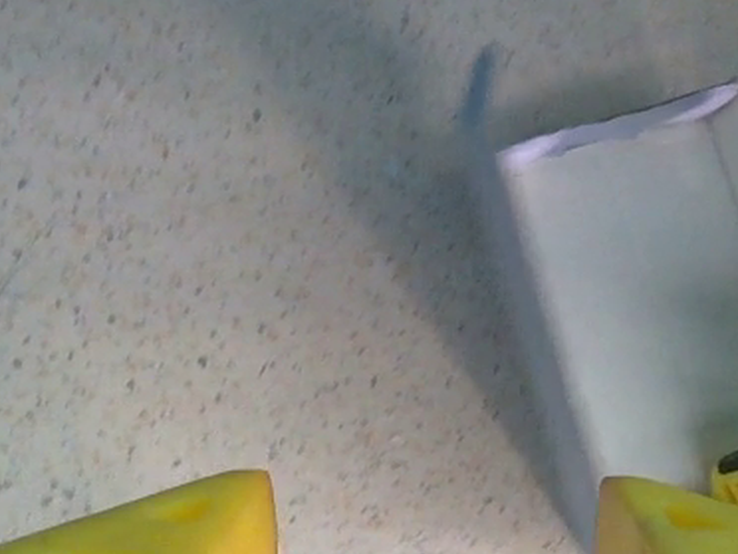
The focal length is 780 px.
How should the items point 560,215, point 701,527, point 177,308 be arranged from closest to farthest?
point 701,527 < point 177,308 < point 560,215

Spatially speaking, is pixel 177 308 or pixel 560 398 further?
pixel 560 398

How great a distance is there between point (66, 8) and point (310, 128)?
0.353ft

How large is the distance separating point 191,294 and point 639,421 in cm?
22.5

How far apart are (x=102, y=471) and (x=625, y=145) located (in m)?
0.285

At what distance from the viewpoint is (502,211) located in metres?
0.354

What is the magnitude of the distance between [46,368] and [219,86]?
0.131 m

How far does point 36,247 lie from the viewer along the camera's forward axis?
0.992ft

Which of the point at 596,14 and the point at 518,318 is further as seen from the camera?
the point at 596,14

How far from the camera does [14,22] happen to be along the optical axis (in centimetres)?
30.4

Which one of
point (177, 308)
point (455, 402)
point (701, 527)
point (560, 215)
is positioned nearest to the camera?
point (701, 527)

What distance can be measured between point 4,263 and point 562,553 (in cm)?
27.1

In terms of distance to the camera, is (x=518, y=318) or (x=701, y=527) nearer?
(x=701, y=527)

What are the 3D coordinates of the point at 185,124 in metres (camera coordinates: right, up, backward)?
(-0.075, 0.063, -0.322)

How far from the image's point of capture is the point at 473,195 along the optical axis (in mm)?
360

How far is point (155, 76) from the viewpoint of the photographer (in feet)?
1.047

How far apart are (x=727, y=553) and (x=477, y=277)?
0.290 meters

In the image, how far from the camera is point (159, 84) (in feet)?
1.049

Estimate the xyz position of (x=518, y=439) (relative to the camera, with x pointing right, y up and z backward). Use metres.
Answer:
(0.070, -0.075, -0.359)

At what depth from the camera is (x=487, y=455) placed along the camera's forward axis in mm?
354

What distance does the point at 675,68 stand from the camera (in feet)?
1.315

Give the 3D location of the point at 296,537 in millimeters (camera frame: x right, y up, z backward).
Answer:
(-29, -106, -326)

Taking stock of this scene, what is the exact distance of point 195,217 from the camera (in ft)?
1.054
